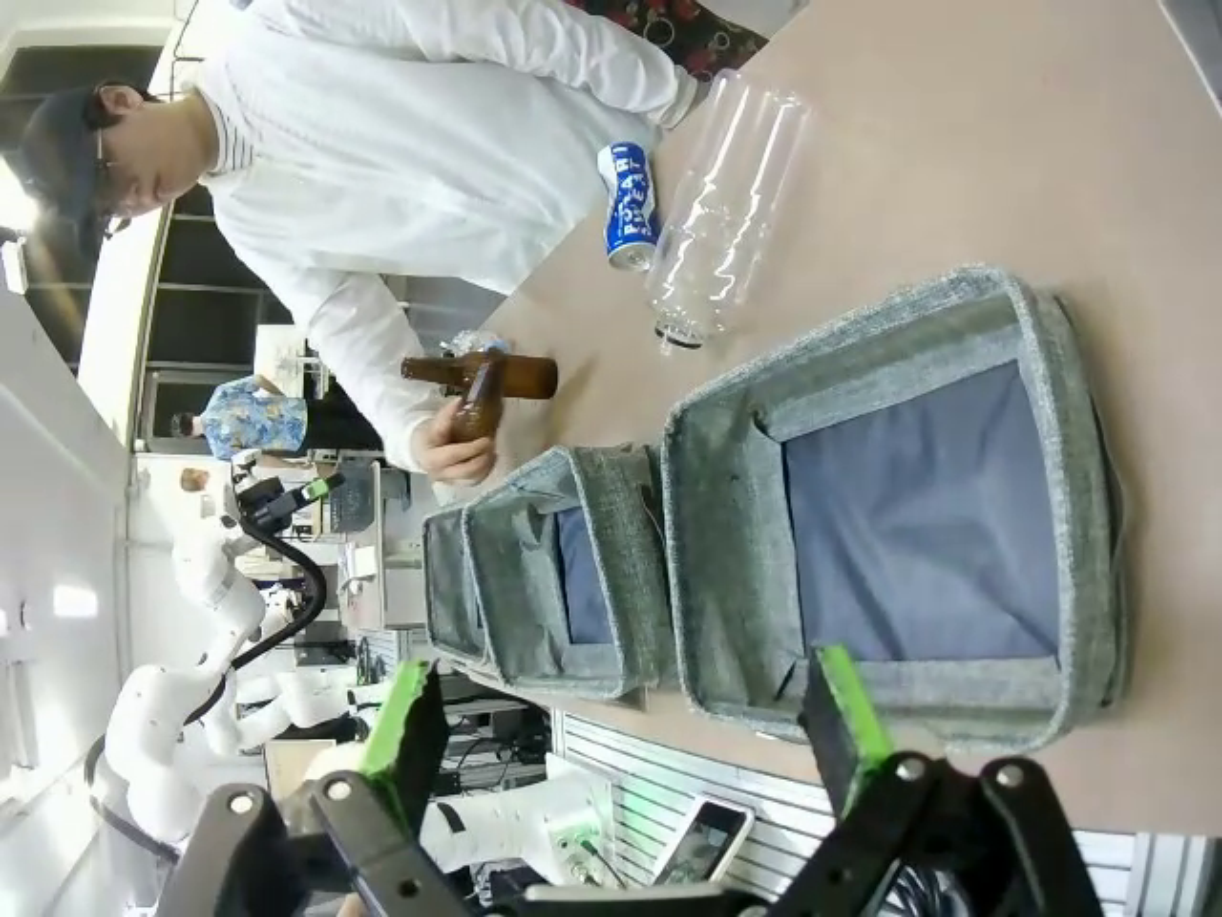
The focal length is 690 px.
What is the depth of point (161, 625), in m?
4.86
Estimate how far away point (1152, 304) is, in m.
0.26
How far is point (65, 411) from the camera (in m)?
3.27
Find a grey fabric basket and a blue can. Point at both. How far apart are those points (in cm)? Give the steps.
Grey fabric basket: pixel (711, 575), depth: about 49.1 cm
Blue can: pixel (629, 203), depth: about 63.7 cm
Gap in the image plane: about 34.2 cm
Depth gap = 63.7 - 49.1 = 14.6 cm
Distance = sqrt(gap in the image plane^2 + depth gap^2) = sqrt(34.2^2 + 14.6^2) = 37.2 cm
